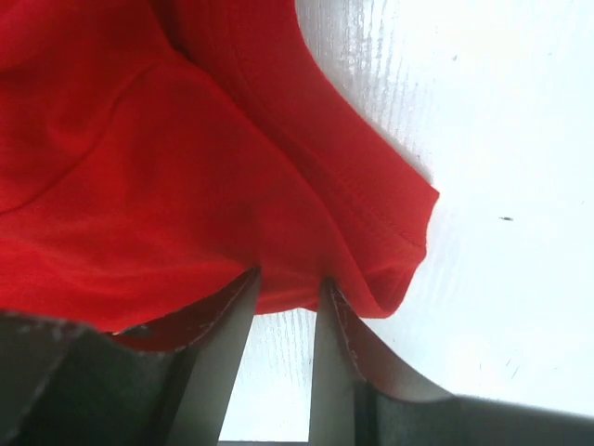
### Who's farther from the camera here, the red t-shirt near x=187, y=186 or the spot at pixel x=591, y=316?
The spot at pixel x=591, y=316.

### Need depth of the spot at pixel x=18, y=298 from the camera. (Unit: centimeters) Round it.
16 centimeters.

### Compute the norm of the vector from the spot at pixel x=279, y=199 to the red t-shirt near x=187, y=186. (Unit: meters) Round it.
0.04 meters.

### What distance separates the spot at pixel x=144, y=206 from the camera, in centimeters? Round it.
14 centimeters.

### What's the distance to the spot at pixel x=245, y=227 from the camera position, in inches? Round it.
6 inches.

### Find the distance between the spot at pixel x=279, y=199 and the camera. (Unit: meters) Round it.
0.15 meters.

